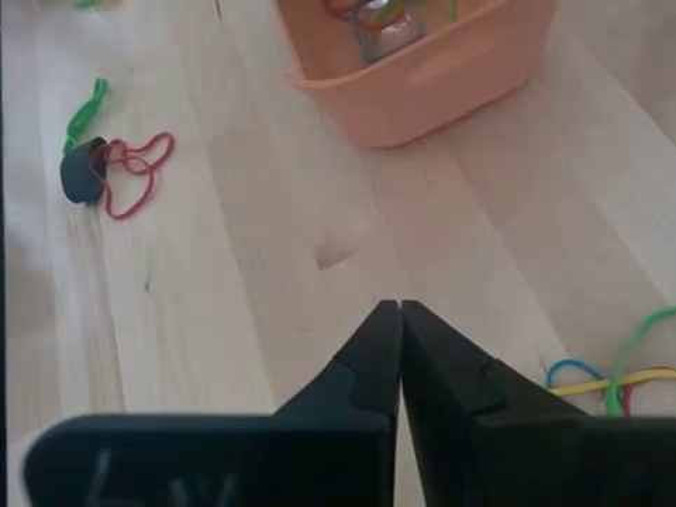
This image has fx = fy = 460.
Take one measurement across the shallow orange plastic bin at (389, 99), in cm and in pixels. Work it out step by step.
True size ≈ 12.2 cm
Opposite edges: (293, 73), (530, 73)
Apparent size = 530 - 293 = 237 px
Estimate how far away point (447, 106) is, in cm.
23.6
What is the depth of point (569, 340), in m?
0.203
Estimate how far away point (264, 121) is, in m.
0.308
